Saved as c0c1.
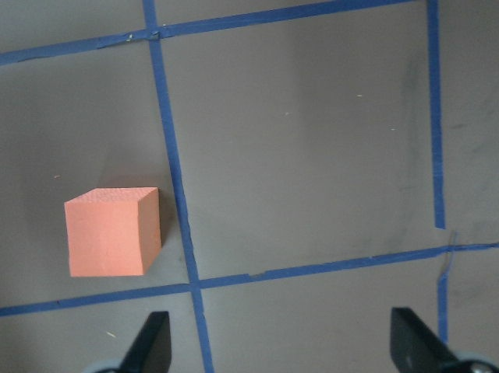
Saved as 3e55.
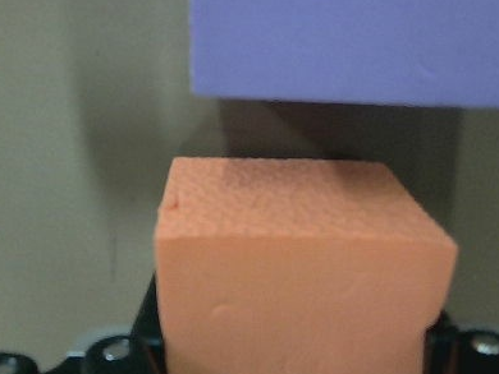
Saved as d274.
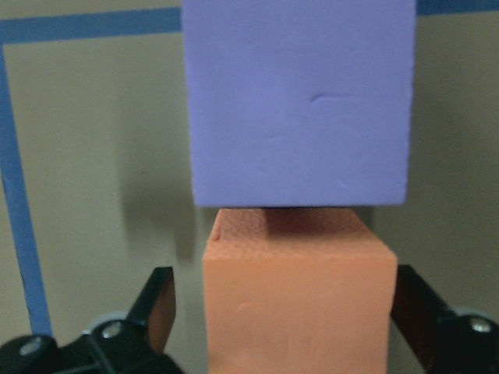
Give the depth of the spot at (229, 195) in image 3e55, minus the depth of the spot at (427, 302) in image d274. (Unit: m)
0.022 metres
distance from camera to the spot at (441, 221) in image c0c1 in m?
0.347 metres
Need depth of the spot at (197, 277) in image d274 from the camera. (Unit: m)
0.176 metres
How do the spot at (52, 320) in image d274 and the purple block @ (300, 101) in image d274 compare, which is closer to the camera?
The purple block @ (300, 101) in image d274
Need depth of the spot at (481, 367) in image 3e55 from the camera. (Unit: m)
0.106 metres
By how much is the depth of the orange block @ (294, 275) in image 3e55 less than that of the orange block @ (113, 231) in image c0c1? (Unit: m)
0.171 metres
